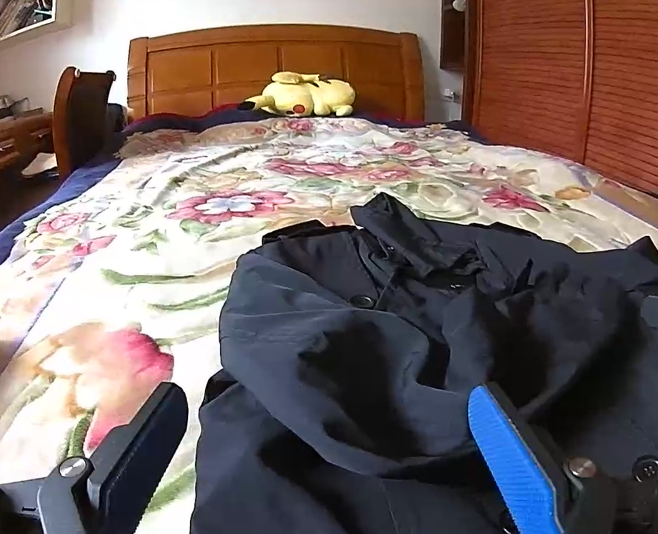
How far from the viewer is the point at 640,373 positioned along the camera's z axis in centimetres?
22.6

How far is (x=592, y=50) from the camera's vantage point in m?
0.86

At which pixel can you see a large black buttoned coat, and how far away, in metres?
[400,367], 0.214 metres

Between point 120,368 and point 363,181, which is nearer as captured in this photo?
point 120,368

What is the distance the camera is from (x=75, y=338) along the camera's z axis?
287 millimetres

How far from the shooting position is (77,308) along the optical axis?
0.33 metres

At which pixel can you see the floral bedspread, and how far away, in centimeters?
[212, 193], 70.8 centimeters

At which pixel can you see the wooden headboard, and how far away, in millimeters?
(275, 62), 1632 millimeters

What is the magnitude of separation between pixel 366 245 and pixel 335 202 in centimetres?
24.9

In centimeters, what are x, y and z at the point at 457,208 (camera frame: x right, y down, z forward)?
(22.0, -10.3, 63.3)

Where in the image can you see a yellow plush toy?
[303,96]

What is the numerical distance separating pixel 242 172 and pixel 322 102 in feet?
2.76

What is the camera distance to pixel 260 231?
520mm

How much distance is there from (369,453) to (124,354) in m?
0.22

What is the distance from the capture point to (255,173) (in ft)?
2.84

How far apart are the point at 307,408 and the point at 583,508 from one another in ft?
0.48

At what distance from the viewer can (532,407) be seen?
7.19 inches

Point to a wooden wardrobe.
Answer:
(618, 24)

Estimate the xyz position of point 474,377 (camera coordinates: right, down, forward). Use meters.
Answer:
(0.074, 0.056, 0.181)

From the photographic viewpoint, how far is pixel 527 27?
113.0cm

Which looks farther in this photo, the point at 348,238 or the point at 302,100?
the point at 302,100

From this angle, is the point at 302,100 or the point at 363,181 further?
the point at 302,100
